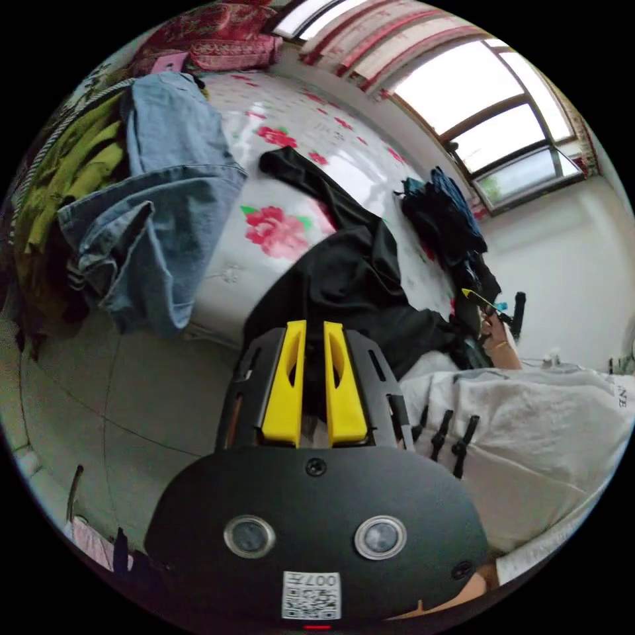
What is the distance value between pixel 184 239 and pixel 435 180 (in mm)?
974

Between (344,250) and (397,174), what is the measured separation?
1.076 meters

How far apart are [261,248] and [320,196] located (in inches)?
10.77

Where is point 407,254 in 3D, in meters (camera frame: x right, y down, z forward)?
(0.348, -0.270, 0.659)

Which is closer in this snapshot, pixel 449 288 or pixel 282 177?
pixel 282 177

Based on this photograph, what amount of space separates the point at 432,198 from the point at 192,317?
98.4 cm

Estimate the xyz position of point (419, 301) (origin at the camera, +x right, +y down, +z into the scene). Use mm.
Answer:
(374, -82, 628)

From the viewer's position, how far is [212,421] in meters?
0.913

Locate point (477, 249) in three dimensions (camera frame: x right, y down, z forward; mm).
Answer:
(819, -384, 705)

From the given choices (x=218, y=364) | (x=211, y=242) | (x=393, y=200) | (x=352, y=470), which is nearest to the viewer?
(x=352, y=470)

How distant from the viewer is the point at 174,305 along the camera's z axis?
22.7 centimetres

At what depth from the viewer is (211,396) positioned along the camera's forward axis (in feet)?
3.104

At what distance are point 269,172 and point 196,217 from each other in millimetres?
301

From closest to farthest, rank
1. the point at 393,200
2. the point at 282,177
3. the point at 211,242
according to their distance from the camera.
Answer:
the point at 211,242, the point at 282,177, the point at 393,200

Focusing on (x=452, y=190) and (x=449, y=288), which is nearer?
(x=452, y=190)

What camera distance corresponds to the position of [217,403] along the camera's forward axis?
95.4 cm

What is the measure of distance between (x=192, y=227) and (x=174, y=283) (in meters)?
0.088

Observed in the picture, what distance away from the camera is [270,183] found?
382 millimetres

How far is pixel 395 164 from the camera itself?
1.033m

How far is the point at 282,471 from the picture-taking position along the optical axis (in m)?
0.044

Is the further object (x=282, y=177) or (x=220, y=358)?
(x=220, y=358)

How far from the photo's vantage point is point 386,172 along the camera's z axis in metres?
0.840

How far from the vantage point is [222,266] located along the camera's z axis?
0.933ft
